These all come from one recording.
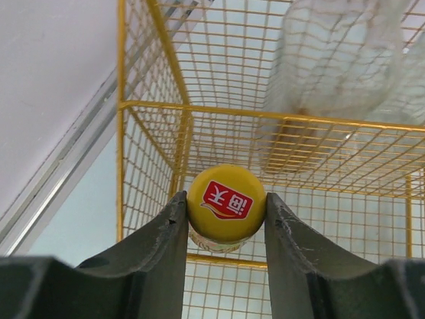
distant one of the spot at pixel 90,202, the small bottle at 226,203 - the spot at pixel 90,202
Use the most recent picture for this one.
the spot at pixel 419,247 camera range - 32.6 centimetres
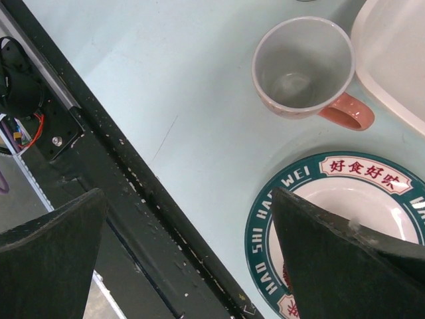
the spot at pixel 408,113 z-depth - 24.8 centimetres
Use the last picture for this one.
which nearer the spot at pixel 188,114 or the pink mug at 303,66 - the pink mug at 303,66
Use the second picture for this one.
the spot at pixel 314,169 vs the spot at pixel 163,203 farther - the spot at pixel 163,203
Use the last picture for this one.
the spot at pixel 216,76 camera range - 36.2 centimetres
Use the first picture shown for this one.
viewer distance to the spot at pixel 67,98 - 41.4 centimetres
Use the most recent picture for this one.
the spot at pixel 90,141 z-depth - 38.9 centimetres
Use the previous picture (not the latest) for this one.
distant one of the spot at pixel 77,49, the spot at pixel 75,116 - the spot at pixel 75,116
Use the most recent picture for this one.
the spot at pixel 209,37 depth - 36.6 centimetres
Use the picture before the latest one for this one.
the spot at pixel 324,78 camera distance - 15.2 centimetres
